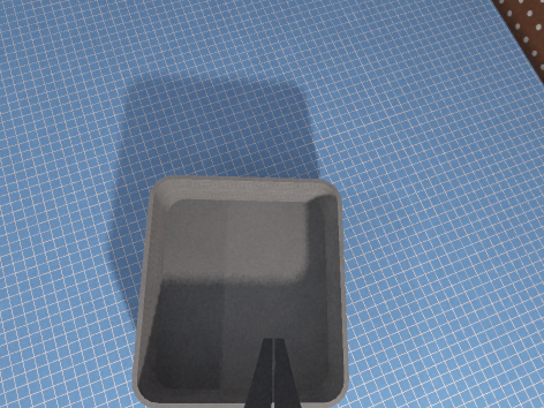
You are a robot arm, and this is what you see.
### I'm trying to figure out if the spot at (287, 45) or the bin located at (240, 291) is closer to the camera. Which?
the bin located at (240, 291)

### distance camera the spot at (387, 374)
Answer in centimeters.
~28.6 cm

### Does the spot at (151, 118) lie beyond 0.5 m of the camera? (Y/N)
N

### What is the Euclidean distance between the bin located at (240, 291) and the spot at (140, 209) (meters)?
~0.110 m

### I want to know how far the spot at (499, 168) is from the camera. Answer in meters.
~0.344 m

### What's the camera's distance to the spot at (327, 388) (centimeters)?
~25.9 cm

